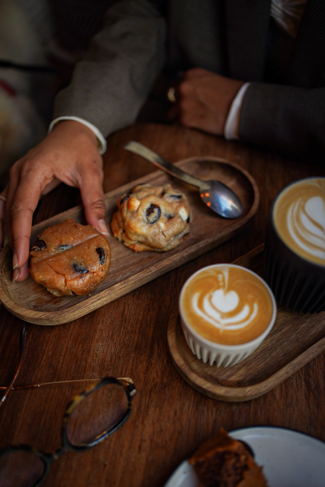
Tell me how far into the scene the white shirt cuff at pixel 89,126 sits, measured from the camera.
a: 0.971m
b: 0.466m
b
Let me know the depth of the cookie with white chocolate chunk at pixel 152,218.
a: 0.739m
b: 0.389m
b
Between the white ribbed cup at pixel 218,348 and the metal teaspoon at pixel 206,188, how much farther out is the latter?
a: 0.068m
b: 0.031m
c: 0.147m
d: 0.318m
c
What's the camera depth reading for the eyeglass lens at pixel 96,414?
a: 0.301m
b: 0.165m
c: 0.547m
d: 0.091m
a
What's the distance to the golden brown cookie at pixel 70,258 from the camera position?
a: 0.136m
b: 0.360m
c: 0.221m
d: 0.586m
b
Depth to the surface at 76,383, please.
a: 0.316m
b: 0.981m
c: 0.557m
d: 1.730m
a
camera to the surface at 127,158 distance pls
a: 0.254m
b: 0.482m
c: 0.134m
b
